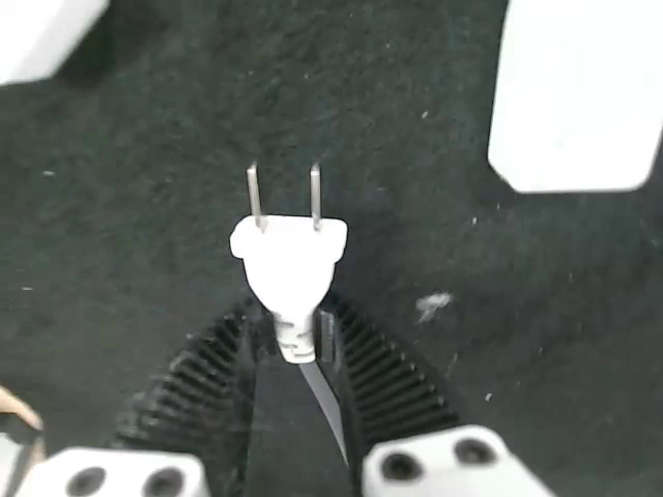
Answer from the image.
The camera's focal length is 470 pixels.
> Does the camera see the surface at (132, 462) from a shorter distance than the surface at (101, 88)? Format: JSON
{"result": true}
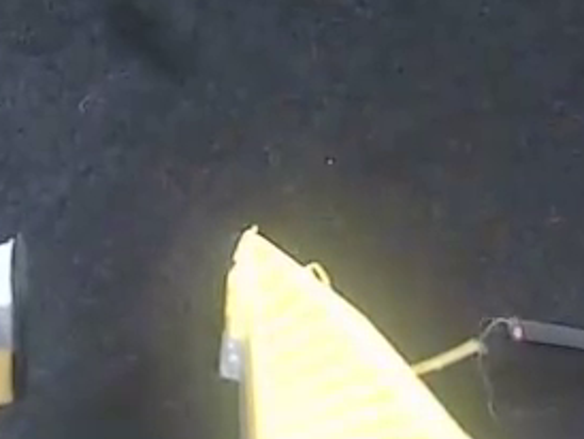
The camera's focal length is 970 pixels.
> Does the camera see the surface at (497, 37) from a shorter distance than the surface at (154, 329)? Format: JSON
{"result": false}
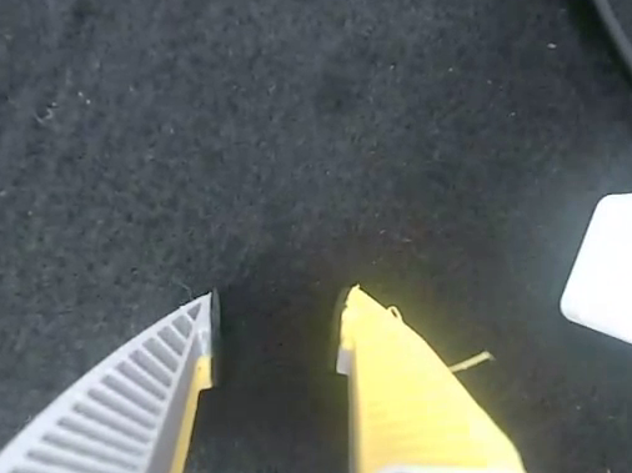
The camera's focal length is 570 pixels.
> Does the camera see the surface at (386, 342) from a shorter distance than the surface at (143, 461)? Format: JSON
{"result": false}
